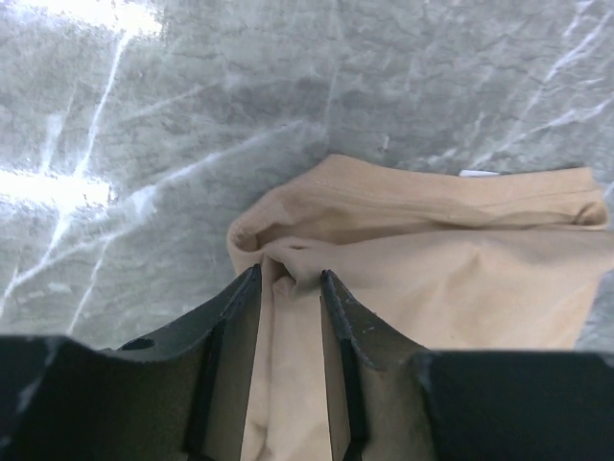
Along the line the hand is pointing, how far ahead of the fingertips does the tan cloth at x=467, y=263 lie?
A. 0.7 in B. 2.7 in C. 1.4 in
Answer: C
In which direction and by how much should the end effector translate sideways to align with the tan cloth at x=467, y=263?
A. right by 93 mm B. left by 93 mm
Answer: A
